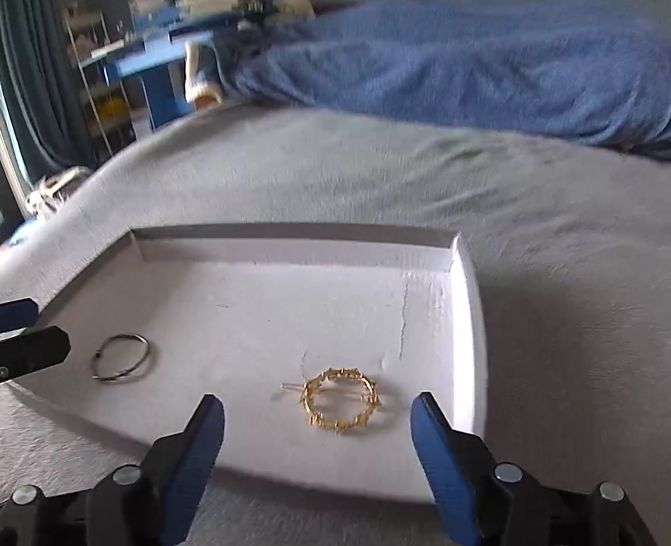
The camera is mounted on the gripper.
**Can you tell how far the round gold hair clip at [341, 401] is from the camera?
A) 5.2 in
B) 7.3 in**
B)

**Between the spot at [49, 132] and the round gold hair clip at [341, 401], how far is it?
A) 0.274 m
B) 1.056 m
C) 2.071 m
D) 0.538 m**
C)

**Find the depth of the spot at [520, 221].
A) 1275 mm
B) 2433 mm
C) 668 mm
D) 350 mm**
D)

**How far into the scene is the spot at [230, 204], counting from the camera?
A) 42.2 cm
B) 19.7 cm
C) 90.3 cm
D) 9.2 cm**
A)

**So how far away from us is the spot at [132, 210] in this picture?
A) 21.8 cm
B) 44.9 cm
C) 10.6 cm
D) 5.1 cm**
B)

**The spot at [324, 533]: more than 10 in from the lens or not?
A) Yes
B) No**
B)

